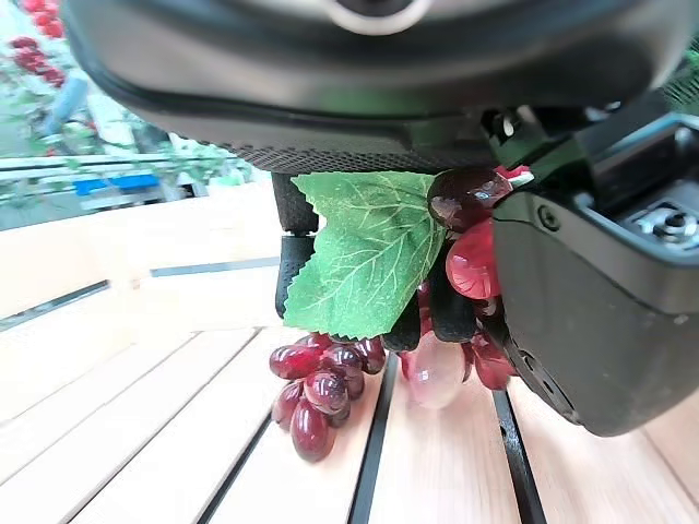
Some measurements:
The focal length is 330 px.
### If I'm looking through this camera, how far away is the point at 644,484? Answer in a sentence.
The camera is 13.0cm from the point at 644,484.

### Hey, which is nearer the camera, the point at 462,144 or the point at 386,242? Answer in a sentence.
The point at 462,144 is nearer the lens.

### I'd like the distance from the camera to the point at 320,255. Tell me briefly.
11.1cm, roughly.

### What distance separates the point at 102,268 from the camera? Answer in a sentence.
The point at 102,268 sits about 34.1cm away.

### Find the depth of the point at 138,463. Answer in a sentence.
I'd estimate 18.0cm.

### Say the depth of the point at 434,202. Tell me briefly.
Somewhere near 9.8cm.

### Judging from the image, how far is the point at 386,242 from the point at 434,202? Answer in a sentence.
They're about 2.1cm apart.

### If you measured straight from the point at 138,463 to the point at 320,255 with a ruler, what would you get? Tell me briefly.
Around 16.7cm, point to point.

